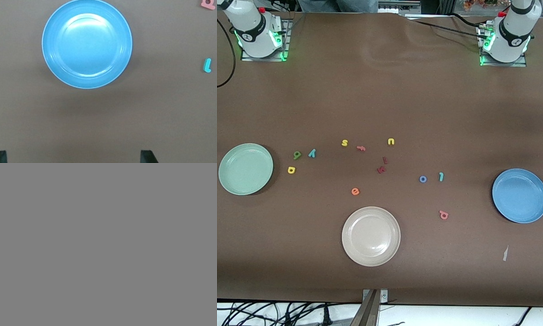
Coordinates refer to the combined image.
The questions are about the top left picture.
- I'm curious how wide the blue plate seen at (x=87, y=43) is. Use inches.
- Approximately 7.7 inches.
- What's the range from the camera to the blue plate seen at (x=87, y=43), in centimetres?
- Somewhere near 51.2 centimetres.
